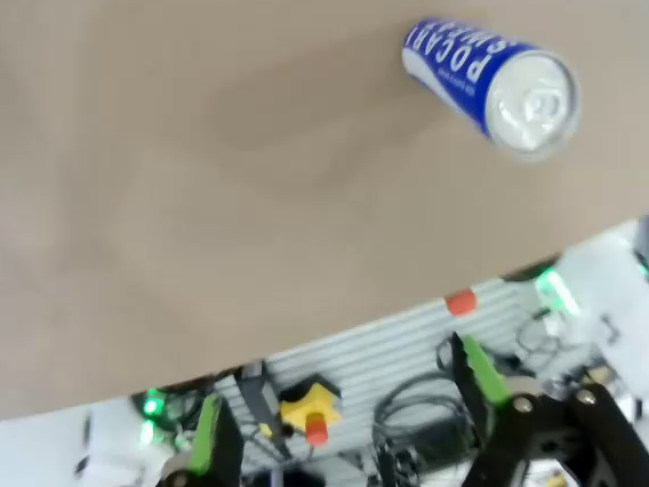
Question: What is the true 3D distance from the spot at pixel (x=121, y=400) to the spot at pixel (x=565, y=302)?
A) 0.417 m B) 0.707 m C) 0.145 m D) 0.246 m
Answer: B) 0.707 m

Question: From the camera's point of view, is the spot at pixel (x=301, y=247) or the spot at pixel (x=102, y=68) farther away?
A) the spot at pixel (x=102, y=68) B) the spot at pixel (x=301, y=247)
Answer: B) the spot at pixel (x=301, y=247)

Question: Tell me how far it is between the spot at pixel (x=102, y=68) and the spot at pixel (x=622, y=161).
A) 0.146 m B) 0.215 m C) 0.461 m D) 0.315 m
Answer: C) 0.461 m

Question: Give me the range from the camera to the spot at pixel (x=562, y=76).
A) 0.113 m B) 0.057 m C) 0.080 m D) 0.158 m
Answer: D) 0.158 m

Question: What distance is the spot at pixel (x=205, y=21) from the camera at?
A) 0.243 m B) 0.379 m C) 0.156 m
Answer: A) 0.243 m

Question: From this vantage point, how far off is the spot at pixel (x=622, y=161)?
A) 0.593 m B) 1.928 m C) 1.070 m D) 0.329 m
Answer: D) 0.329 m

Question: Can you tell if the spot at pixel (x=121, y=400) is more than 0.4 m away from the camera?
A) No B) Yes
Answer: B) Yes

